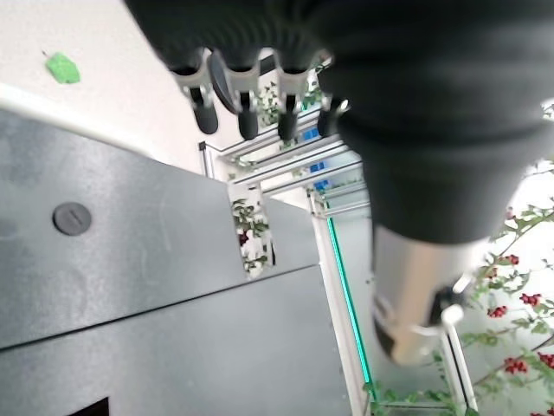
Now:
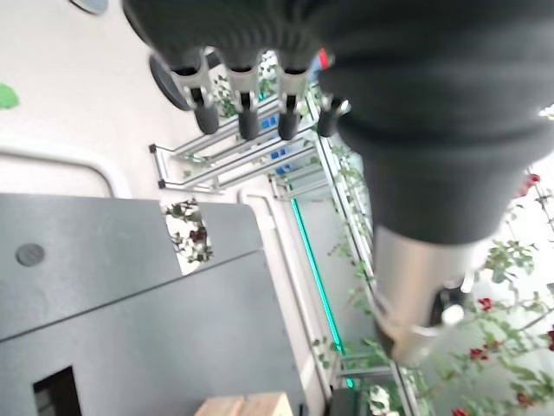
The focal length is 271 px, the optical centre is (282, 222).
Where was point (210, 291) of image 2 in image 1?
[270, 306]
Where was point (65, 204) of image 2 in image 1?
[126, 163]
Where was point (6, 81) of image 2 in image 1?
[71, 57]
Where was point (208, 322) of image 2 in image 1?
[266, 346]
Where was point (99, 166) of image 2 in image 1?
[150, 155]
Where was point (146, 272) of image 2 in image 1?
[207, 270]
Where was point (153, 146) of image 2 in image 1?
[203, 144]
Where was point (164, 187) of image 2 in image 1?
hidden
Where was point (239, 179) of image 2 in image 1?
[279, 189]
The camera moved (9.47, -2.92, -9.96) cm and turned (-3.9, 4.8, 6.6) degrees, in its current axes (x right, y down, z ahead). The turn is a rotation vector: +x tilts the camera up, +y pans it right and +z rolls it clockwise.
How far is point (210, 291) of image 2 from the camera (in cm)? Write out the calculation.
Match in image 1: (270, 306)
Lens distortion: small
With the camera's turn undone = (270, 306) rotated by (3.9, -4.8, -6.6) degrees = (256, 289)
Shift in x = 256 − 210 = 46 px
Pixels from centre = 256 − 282 = -26 px
Depth = (focal length × move right − pixels from centre × move ahead) / shift = (271 × 9.47 − (-26) × (-9.96)) / 46 = (2566.37 − 258.96) / 46 = 2307.41 / 46 = 50.2 cm
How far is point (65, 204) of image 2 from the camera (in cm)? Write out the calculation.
Match in image 1: (126, 163)
Lens distortion: small
With the camera's turn undone = (126, 163) rotated by (3.9, -4.8, -6.6) degrees = (84, 161)
Shift in y = 161 − 204 = -43 px
Pixels from centre = 161 − 222 = -61 px
Depth = (focal length × move down − pixels from centre × move ahead) / shift = (271 × (-2.92) − (-61) × (-9.96)) / (-43) = (-791.32 − 607.56) / (-43) = -1398.88 / (-43) = 32.5 cm
